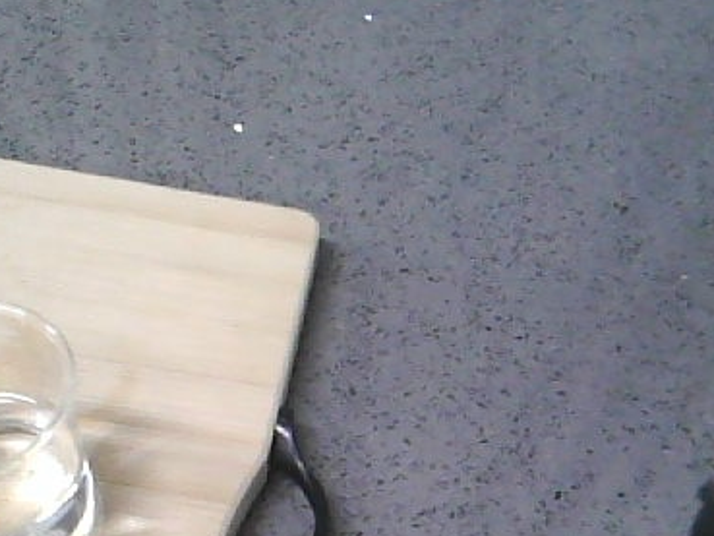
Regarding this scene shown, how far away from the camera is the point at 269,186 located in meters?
0.363

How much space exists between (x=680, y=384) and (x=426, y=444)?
0.092 metres

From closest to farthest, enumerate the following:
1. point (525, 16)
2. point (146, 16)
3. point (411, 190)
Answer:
1. point (411, 190)
2. point (146, 16)
3. point (525, 16)

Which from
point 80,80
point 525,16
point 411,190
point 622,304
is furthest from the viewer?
point 525,16

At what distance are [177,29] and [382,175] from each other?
12.4 centimetres

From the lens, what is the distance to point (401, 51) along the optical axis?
17.02 inches

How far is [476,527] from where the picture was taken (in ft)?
0.901

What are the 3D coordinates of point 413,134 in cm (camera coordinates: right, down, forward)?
(2.3, -5.5, 39.4)

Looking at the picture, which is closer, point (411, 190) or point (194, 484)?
point (194, 484)

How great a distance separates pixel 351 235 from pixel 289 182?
3.5 centimetres

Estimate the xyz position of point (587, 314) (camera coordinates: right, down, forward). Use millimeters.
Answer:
(82, 17, 336)

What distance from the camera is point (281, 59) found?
0.420m

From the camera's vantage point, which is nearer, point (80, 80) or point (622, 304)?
point (622, 304)

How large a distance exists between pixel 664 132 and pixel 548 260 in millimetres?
101

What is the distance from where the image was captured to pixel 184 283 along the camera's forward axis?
0.302 meters

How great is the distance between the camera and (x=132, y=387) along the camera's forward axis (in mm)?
274

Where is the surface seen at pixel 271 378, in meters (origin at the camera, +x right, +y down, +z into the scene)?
(-0.025, 0.033, 0.281)

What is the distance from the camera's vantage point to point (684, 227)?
37.2 cm

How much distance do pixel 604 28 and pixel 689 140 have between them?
83mm

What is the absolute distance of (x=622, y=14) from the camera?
1.545 feet

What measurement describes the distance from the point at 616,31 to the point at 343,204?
18.5 centimetres

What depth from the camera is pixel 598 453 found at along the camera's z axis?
296 mm

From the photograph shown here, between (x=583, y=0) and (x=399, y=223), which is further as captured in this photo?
(x=583, y=0)
